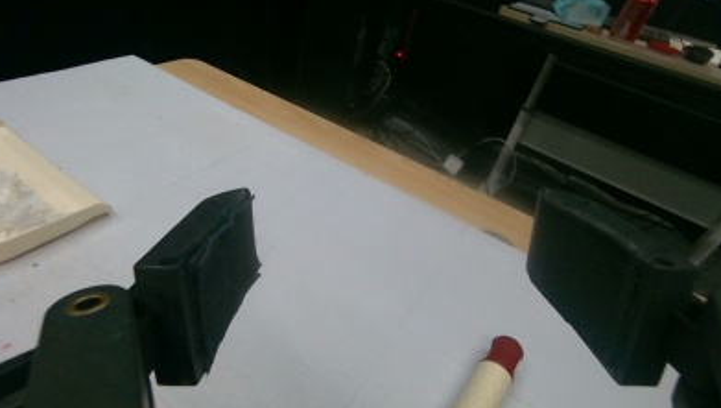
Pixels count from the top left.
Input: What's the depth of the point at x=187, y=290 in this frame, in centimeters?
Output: The depth is 7 centimeters.
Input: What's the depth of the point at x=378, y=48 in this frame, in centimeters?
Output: The depth is 177 centimeters.
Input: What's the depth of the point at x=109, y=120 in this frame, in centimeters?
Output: The depth is 43 centimeters.
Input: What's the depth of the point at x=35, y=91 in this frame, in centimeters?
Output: The depth is 44 centimeters.
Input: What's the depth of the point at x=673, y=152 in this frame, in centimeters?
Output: The depth is 133 centimeters.
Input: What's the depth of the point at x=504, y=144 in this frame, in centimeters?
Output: The depth is 157 centimeters.
